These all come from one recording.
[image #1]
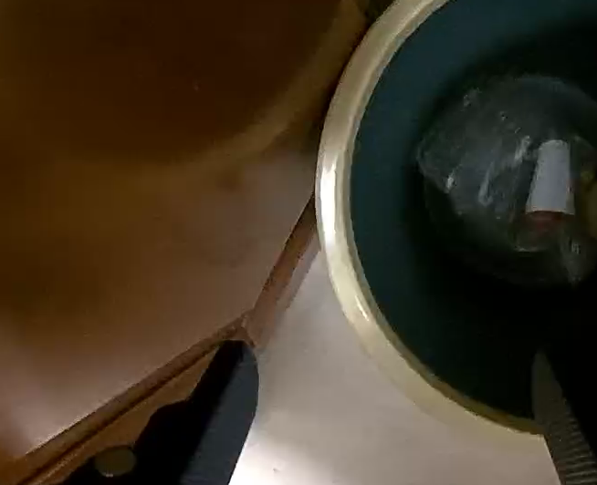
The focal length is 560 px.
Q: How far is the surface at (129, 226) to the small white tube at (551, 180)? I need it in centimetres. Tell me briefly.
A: Just about 31.0cm.
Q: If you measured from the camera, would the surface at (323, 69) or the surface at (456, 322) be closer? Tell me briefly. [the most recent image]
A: The surface at (323, 69) is in front.
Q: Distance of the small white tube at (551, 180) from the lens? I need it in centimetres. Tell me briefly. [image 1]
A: Maybe 36.3cm.
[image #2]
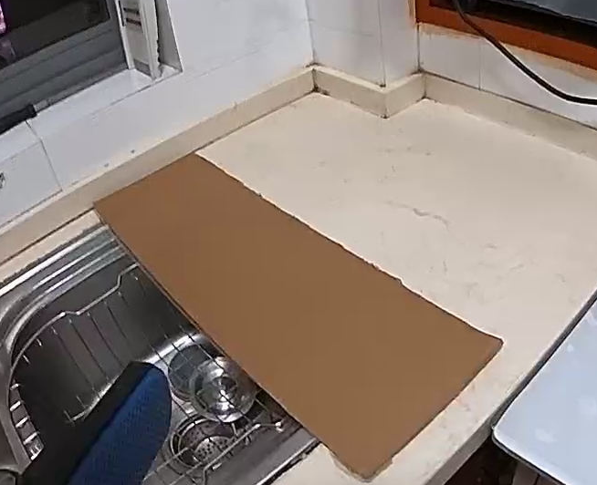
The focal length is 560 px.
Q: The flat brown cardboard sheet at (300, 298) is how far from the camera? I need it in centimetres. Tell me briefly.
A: The depth is 52.4cm.
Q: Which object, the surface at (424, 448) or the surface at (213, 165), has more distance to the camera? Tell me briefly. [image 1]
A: The surface at (424, 448), by depth.
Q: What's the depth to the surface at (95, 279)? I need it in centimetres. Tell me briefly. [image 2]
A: Around 63.0cm.
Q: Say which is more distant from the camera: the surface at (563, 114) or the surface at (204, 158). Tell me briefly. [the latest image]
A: The surface at (204, 158) is farther.
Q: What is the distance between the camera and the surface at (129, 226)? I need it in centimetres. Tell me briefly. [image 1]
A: About 15.2cm.
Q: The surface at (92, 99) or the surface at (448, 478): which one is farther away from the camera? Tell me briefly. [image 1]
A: I think the surface at (448, 478).
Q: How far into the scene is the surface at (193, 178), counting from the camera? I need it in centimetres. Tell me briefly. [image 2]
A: Looks like 72.2cm.
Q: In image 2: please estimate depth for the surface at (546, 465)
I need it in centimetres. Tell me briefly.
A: The surface at (546, 465) sits about 36.0cm away.
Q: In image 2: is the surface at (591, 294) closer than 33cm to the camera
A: nope
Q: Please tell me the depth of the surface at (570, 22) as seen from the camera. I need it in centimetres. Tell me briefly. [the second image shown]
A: Roughly 57.9cm.
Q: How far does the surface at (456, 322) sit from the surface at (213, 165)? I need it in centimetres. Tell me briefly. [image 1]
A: Looks like 19.6cm.
